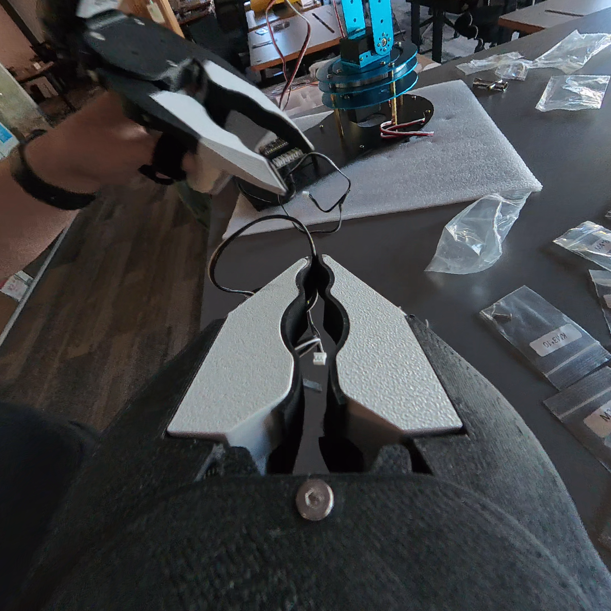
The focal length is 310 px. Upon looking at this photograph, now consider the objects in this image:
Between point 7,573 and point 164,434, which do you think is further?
point 7,573

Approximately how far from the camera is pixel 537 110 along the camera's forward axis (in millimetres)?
332

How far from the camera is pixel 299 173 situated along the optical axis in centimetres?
37.2

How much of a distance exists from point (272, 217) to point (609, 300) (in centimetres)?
25.0

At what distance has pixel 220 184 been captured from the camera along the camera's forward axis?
0.786 ft

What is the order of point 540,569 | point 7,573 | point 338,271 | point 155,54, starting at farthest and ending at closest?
point 7,573
point 155,54
point 338,271
point 540,569

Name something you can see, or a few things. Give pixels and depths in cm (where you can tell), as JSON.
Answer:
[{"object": "black wristband", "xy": [38, 185], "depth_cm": 26.7}, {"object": "dark sleeve", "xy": [5, 475], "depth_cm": 26.5}, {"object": "thin black cable", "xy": [271, 217]}]

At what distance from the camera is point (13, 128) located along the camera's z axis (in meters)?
2.668

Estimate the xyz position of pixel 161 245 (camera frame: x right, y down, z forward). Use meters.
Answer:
(-1.063, -0.462, 2.315)

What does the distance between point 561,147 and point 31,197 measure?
0.501m

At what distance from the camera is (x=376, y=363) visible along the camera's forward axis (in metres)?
0.080

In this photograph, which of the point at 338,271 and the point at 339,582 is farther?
the point at 338,271

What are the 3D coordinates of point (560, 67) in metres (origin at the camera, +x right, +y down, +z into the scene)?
(0.332, -0.310, 0.364)

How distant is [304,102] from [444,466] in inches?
60.34

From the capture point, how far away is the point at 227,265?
31.6 cm

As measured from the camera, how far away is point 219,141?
203 mm

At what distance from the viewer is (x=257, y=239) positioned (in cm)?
32.8

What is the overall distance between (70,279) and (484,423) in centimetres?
293.2
